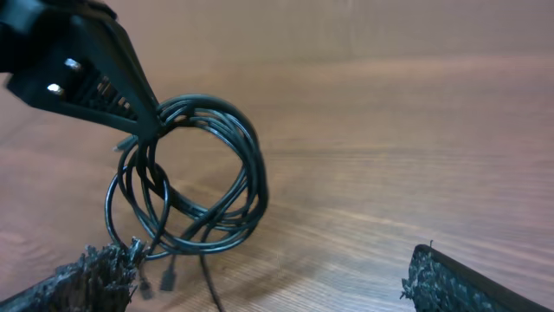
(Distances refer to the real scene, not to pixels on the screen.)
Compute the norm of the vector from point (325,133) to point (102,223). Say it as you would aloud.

Thirty-eight centimetres

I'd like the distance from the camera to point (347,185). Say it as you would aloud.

Thirty-seven centimetres

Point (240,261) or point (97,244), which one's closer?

Point (240,261)

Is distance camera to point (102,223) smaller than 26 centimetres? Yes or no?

No

